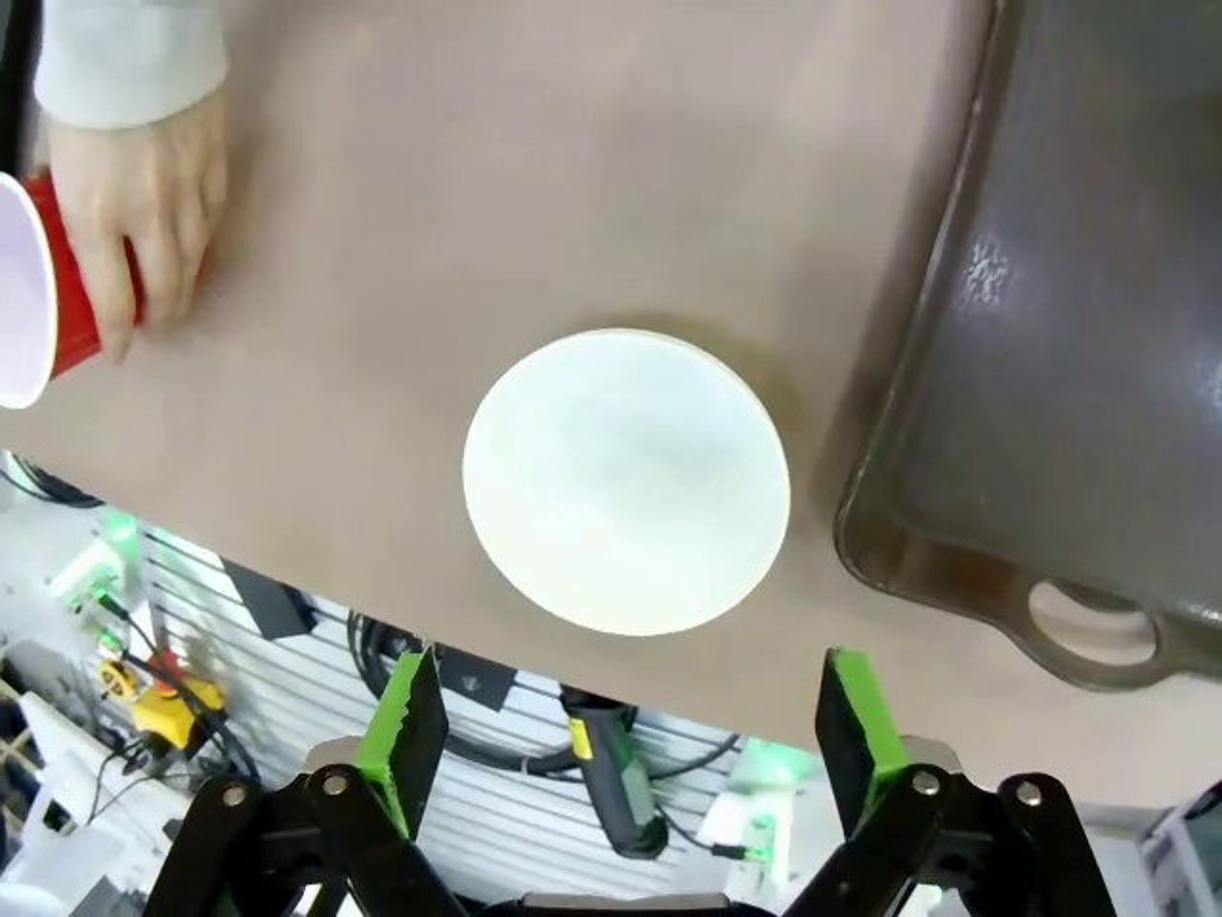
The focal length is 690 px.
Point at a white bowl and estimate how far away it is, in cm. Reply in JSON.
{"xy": [629, 480], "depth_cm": 23.9}
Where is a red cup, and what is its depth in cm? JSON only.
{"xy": [73, 287], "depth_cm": 19.5}
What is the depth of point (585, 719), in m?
0.481
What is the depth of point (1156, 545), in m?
0.248
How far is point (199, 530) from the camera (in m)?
0.349
